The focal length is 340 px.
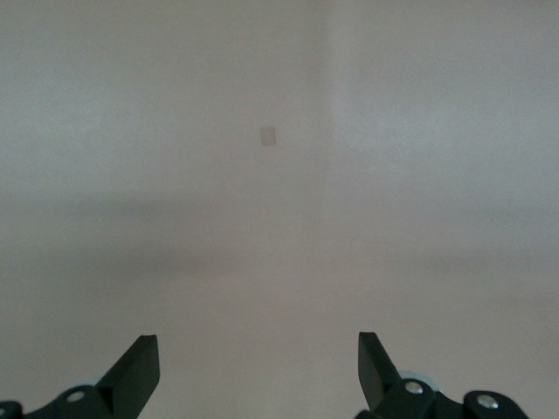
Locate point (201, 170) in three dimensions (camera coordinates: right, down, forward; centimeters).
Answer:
(-12.9, -6.8, 54.1)

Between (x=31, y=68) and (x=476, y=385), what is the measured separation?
0.919m

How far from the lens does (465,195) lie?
1.848 ft

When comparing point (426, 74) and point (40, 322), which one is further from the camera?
point (40, 322)

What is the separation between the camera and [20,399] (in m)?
0.587

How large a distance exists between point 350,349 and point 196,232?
33.9 centimetres

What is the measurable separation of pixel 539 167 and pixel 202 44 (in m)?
0.582

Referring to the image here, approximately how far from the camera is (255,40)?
51.4 cm

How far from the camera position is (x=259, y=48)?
51.6 centimetres

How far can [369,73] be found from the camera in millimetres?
528

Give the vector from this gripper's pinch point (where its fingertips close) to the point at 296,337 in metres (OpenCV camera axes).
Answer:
(0.035, 0.155, 0.427)

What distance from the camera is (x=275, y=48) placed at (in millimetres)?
517

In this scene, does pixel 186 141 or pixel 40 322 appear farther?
pixel 40 322

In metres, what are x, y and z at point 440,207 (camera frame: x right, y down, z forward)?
(0.265, -0.010, 0.565)

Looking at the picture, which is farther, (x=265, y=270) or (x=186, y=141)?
(x=265, y=270)

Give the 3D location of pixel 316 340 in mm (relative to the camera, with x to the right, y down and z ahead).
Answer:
(60, 224, 593)

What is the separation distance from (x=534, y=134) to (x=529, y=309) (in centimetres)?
30.6

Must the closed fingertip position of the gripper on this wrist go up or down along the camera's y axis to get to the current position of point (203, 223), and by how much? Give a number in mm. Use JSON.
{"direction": "up", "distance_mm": 45}

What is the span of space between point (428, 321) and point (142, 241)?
1.675 feet

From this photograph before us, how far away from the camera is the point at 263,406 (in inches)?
23.97

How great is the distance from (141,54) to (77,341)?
1.598 ft

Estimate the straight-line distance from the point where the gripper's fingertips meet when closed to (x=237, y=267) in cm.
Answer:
41.0

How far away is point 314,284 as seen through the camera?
1.894 ft

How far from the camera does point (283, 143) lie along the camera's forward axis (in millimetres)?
540

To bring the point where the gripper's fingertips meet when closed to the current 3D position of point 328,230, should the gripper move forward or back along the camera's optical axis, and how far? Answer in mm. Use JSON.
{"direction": "forward", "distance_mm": 400}
